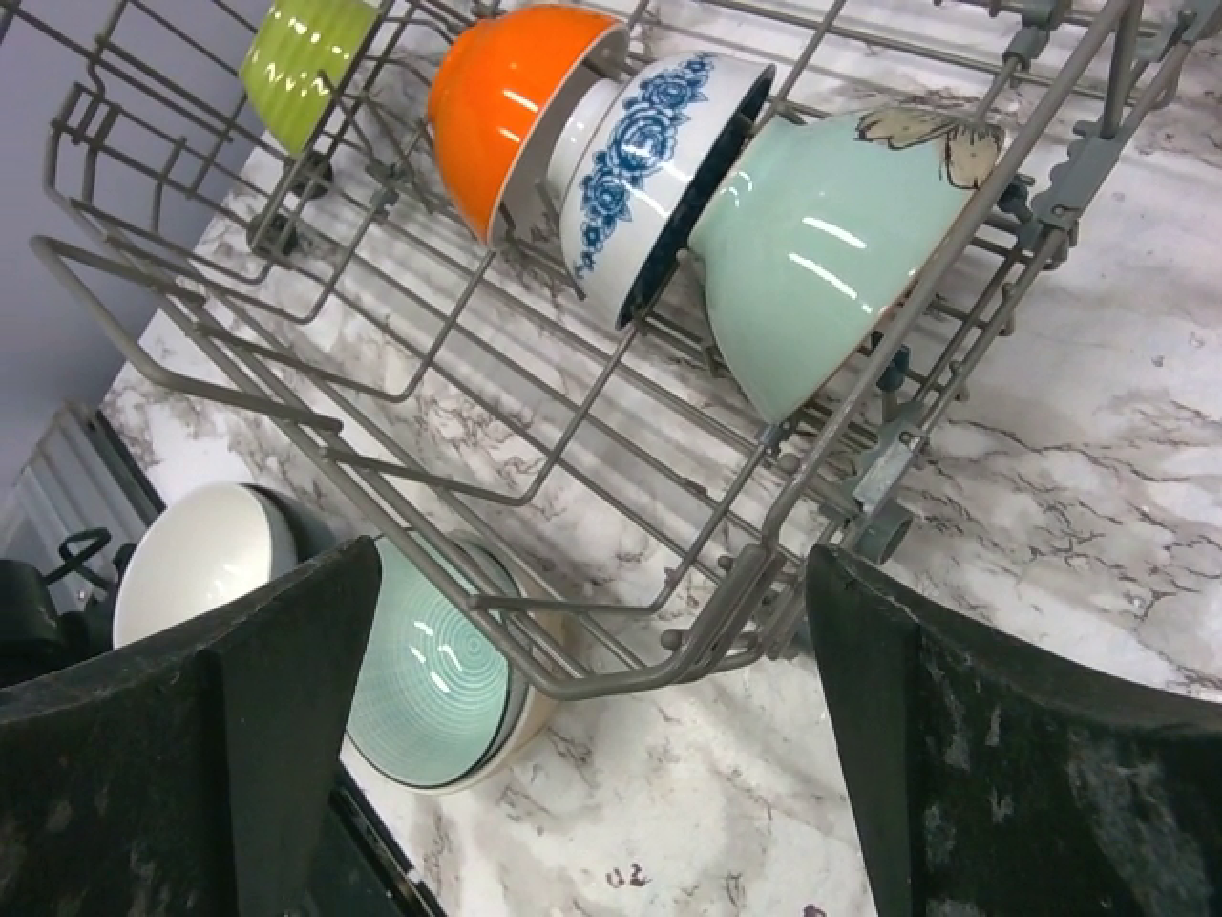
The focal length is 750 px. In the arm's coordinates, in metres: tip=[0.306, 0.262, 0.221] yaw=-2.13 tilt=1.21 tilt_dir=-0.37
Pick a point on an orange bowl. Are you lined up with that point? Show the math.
Orange bowl: pixel (510, 81)
Spot straight below the gripper: (820, 630)
Gap right in the picture ~ -0.073 m
Gap up in the picture ~ 0.211 m
Picture right, in the arm's axes = (cos(yaw), sin(yaw)) = (cos(-2.13), sin(-2.13)) = (-0.531, -0.848)
Picture up, in the arm's axes = (-sin(yaw), cos(yaw)) = (0.848, -0.531)
Move = gap right * picture right + gap up * picture up = -0.073 * (-0.531, -0.848) + 0.211 * (0.848, -0.531) = (0.218, -0.050) m
New position = tip + move = (0.306, 0.262) + (0.218, -0.050) = (0.524, 0.212) m
Distance to move = sqrt(0.218**2 + (-0.050)**2) = 0.224 m
Lined up (within 0.02 m)? 0.224 >= 0.02, so no
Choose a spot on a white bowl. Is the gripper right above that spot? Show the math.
White bowl: pixel (218, 545)
Spot straight below the gripper: (820, 630)
Gap right in the picture ~ -0.322 m
Gap up in the picture ~ 0.058 m
Picture right, in the arm's axes = (cos(yaw), sin(yaw)) = (cos(-2.13), sin(-2.13)) = (-0.531, -0.848)
Picture up, in the arm's axes = (-sin(yaw), cos(yaw)) = (0.848, -0.531)
Move = gap right * picture right + gap up * picture up = -0.322 * (-0.531, -0.848) + 0.058 * (0.848, -0.531) = (0.220, 0.242) m
New position = tip + move = (0.306, 0.262) + (0.220, 0.242) = (0.526, 0.504) m
Distance to move = sqrt(0.220**2 + 0.242**2) = 0.327 m
Lined up (within 0.02 m)? 0.327 >= 0.02, so no
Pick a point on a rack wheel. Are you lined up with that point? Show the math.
Rack wheel: pixel (312, 180)
Spot straight below the gripper: (820, 630)
Gap right in the picture ~ -0.293 m
Gap up in the picture ~ 0.301 m
Picture right, in the arm's axes = (cos(yaw), sin(yaw)) = (cos(-2.13), sin(-2.13)) = (-0.531, -0.848)
Picture up, in the arm's axes = (-sin(yaw), cos(yaw)) = (0.848, -0.531)
Move = gap right * picture right + gap up * picture up = -0.293 * (-0.531, -0.848) + 0.301 * (0.848, -0.531) = (0.411, 0.089) m
New position = tip + move = (0.306, 0.262) + (0.411, 0.089) = (0.717, 0.351) m
Distance to move = sqrt(0.411**2 + 0.089**2) = 0.421 m
Lined up (within 0.02 m)? 0.421 >= 0.02, so no
